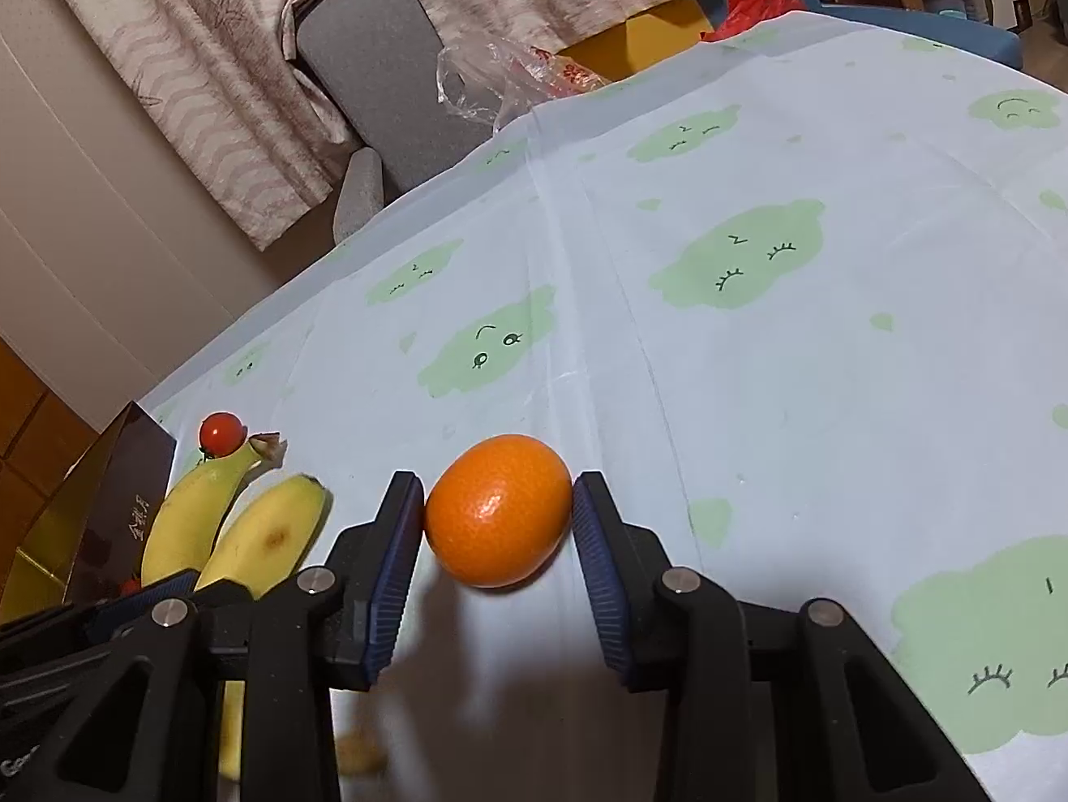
the mandarin grasp width ... 0.040 m
viewer distance to the mandarin ... 0.111 m
the cherry tomato at (x=220, y=431) distance to camera ... 0.270 m
